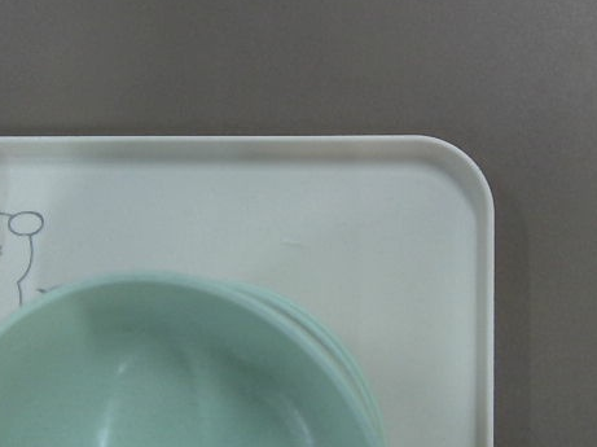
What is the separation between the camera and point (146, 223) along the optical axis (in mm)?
299

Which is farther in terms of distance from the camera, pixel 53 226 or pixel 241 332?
pixel 53 226

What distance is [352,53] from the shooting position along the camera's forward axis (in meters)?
0.28

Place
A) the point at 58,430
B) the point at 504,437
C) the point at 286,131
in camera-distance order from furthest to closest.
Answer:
1. the point at 286,131
2. the point at 504,437
3. the point at 58,430

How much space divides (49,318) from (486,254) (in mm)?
174

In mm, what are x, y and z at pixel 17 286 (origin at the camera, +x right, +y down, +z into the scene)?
(-140, 32, 311)

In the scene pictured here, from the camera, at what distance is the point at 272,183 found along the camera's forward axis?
0.938ft

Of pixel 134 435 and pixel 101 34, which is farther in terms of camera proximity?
pixel 101 34

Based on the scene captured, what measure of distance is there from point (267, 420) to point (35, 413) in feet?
0.27

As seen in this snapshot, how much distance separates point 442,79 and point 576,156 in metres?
0.07

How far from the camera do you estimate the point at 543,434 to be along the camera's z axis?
253 mm

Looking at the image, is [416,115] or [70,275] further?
[70,275]

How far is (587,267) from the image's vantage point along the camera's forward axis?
25.4cm

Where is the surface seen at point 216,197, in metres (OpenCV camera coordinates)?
(-0.039, -0.013, 0.292)

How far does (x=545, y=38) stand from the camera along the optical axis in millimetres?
265

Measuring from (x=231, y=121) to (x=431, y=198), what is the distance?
104mm

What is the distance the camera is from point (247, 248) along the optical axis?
28.6cm

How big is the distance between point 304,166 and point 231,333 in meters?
0.09

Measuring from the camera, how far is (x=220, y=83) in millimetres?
297

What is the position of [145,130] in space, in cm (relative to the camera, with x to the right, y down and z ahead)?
(-7.6, -4.7, 30.3)

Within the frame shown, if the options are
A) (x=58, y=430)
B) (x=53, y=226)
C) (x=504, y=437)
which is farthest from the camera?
(x=53, y=226)

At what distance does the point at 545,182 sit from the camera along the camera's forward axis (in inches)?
10.24

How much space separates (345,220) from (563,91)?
0.378 feet
